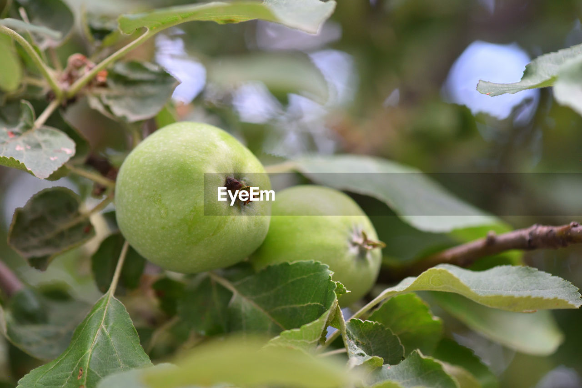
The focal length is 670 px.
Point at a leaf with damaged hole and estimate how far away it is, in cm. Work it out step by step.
Pixel: (93, 350)
Edges: (18, 387), (132, 325)
Apparent span = sqrt((132 - 18)**2 + (387 - 325)**2) = 130 px
Actual span ~ 4.5 cm
Depth = focal length * actual span / apparent span = 670 * 4.5 / 130 = 23.2 cm
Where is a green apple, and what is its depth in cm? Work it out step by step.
Pixel: (191, 199)
Edges: (128, 155), (258, 245)
Apparent span = sqrt((258 - 128)**2 + (245 - 155)**2) = 158 px
Actual span ~ 5.5 cm
Depth = focal length * actual span / apparent span = 670 * 5.5 / 158 = 23.3 cm
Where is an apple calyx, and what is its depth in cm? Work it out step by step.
Pixel: (365, 242)
Edges: (352, 238), (385, 247)
Apparent span = sqrt((385 - 352)**2 + (247 - 238)**2) = 34 px
Actual span ~ 1.3 cm
Depth = focal length * actual span / apparent span = 670 * 1.3 / 34 = 25.6 cm
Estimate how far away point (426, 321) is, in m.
0.251
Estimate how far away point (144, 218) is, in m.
0.229
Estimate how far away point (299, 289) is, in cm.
23.9
